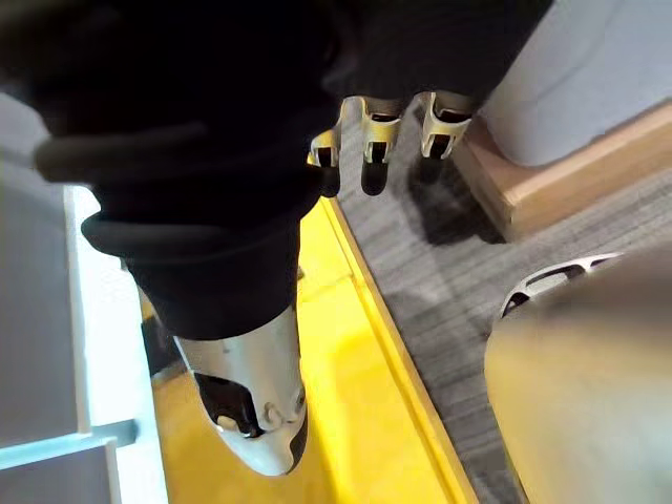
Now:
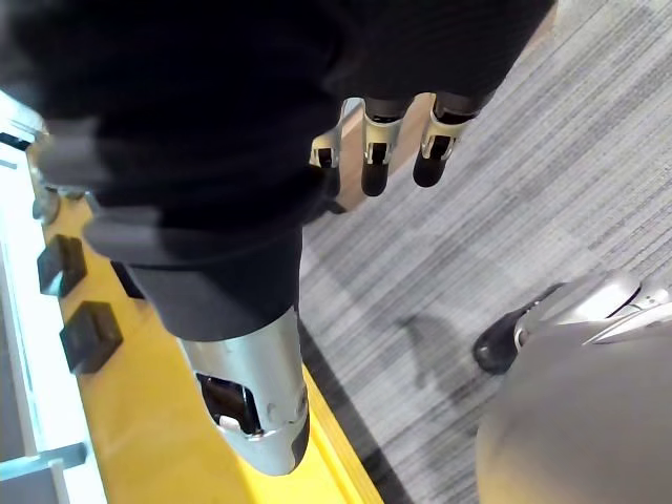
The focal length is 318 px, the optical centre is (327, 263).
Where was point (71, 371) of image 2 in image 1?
[154, 373]
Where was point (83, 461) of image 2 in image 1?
[133, 441]
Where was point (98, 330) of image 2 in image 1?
hidden
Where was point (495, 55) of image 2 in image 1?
on the gripper
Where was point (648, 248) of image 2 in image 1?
out of view
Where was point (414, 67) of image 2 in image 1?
on the gripper
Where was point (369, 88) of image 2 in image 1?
on the gripper
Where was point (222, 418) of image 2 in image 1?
on the gripper
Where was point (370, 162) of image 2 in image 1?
on the gripper
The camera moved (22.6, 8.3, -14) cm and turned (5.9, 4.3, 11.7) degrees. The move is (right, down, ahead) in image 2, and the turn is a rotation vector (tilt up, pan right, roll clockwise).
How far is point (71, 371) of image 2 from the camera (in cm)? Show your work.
Same point in image 1: (154, 373)
Lens distortion: small
With the camera's turn undone = (154, 373) rotated by (-5.9, -4.3, -11.7) degrees = (145, 456)
Disparity in y = 456 − 371 = 85 px
Pixels from centre = 456 − 263 = 193 px
Depth = (focal length × move down − pixels from centre × move ahead) / disparity = (318 × 8.3 − 193 × (-14)) / 85 = (2639.4 − (-2702)) / 85 = 5341.4 / 85 = 62.8 cm
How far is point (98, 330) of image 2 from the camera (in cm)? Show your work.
Same point in image 1: hidden, so can't triangulate
Estimated depth ≈ 63.4 cm
